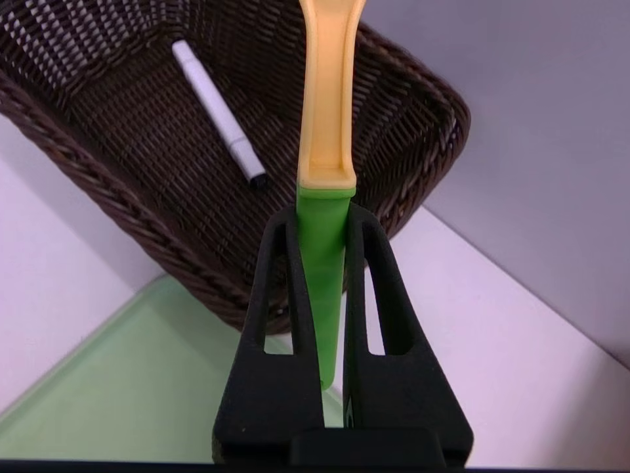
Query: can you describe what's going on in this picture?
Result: a black gripper is holding a long item with a green lower part and an orange upper part. behind it there's a dark woven basket with a marker inside, sitting on a white surface. part of a flat pale green item shows at the lower left.
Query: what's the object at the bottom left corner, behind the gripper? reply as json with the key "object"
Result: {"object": "flat pale green tray or board"}
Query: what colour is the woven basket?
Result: the woven basket is dark brown.
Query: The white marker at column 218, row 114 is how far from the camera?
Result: 331 mm
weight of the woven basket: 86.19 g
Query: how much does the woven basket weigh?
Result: 86.19 g
